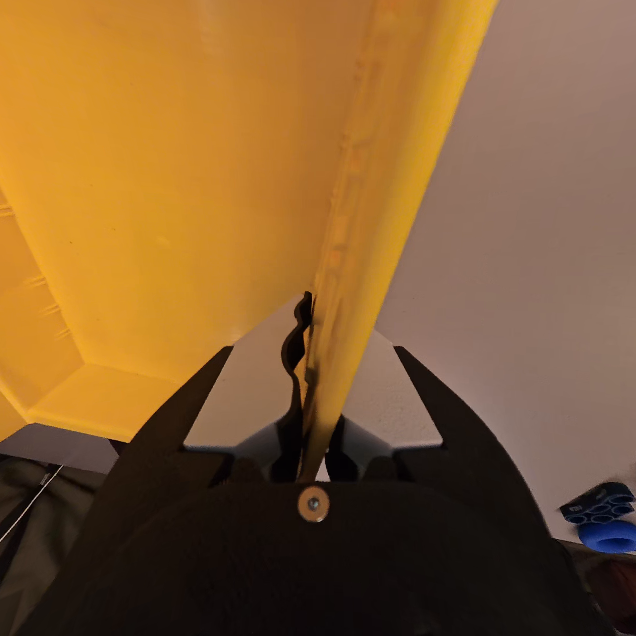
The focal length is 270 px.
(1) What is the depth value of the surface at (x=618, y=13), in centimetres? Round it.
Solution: 9
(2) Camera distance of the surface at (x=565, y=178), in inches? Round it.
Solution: 5
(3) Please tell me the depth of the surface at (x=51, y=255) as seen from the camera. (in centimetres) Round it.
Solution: 17
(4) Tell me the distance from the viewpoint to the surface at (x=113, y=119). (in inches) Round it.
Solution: 5
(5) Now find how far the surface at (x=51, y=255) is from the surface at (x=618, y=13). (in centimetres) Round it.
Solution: 29
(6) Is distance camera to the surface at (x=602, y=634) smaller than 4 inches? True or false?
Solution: True.
